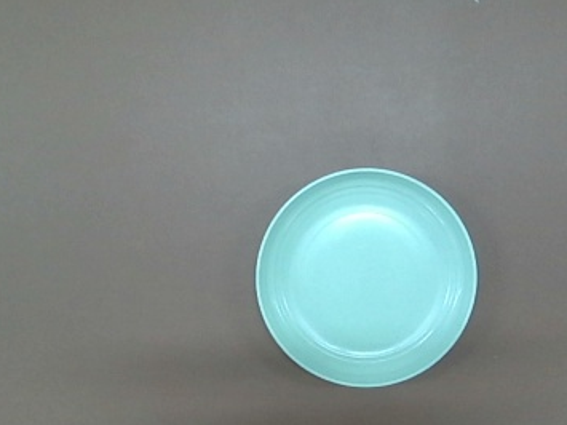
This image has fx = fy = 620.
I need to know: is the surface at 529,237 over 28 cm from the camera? yes
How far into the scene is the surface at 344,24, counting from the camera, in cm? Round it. The camera is 57 cm from the surface at 344,24.
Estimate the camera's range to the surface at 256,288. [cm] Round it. Maybe 55 cm.
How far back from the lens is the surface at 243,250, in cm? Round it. Maybe 58 cm.
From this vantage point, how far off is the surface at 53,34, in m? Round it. 0.59 m, roughly.
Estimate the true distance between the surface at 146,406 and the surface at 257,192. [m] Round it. My estimate is 0.23 m.
